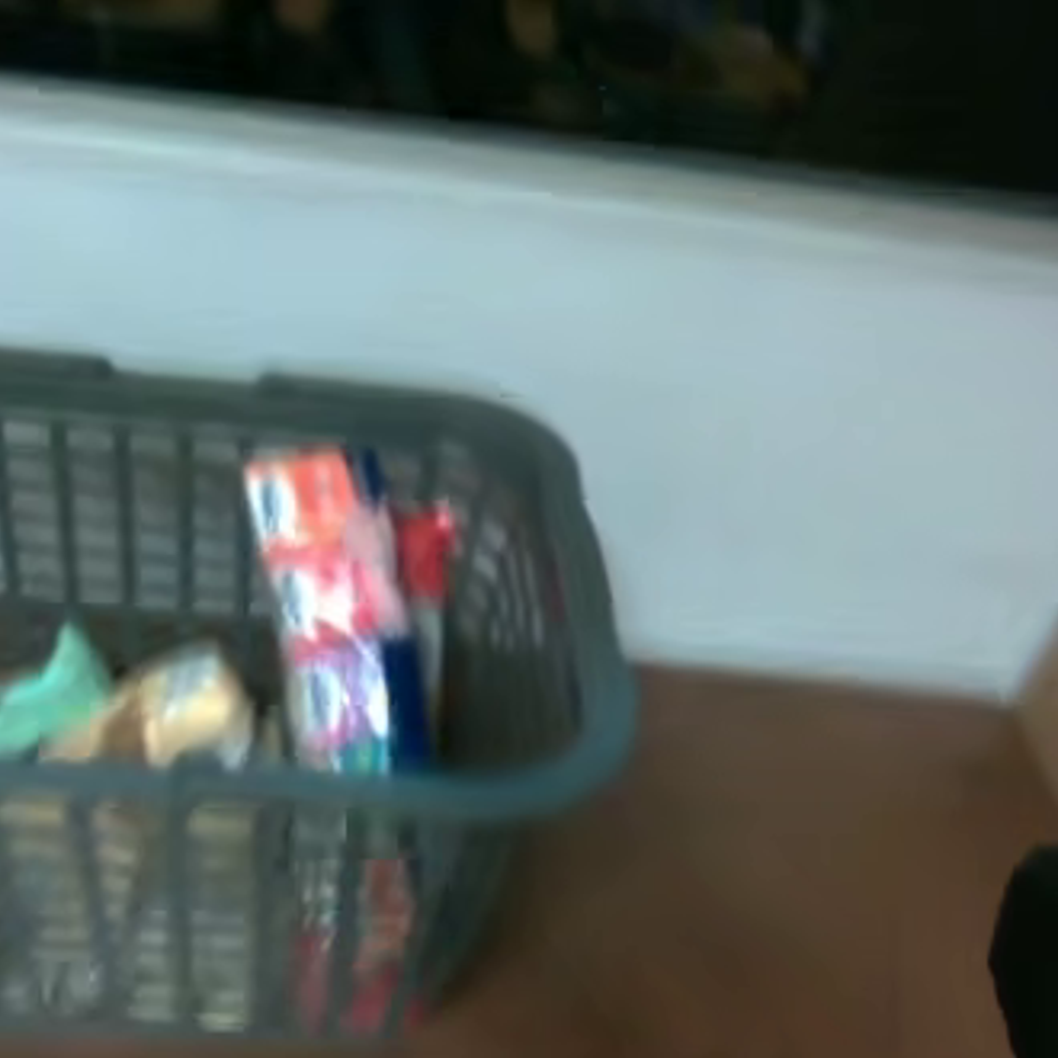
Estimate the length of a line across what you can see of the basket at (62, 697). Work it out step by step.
True size ≈ 35.2 cm
Edge pixels: (35, 1026), (91, 362)
Size in pixels = √((91 − 35)² + (1026 − 362)²) = 666 px
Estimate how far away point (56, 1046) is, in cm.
56.1
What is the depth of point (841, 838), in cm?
74.0
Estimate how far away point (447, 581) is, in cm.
63.2
